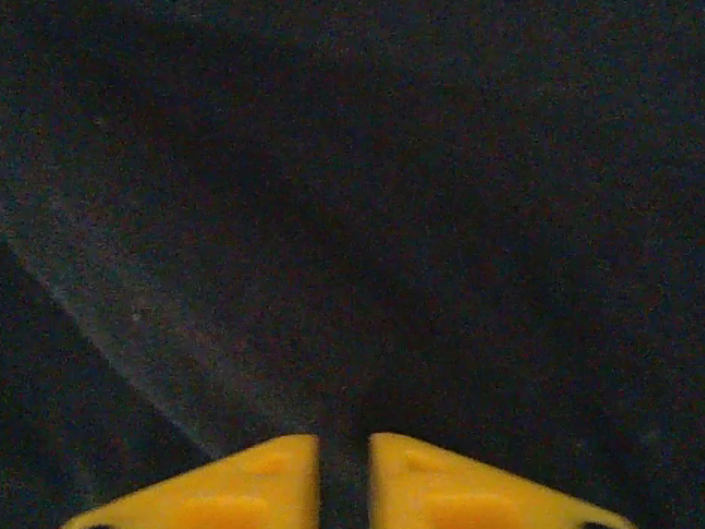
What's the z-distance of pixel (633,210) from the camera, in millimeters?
Approx. 103 millimeters.
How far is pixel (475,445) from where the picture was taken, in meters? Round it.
Approx. 0.11 meters.
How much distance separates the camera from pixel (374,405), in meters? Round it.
Approx. 0.11 meters.
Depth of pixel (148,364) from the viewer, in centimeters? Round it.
Approx. 11 centimeters.
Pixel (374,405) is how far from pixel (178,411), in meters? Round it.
Approx. 0.04 meters.
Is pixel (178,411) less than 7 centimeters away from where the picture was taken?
Nope.
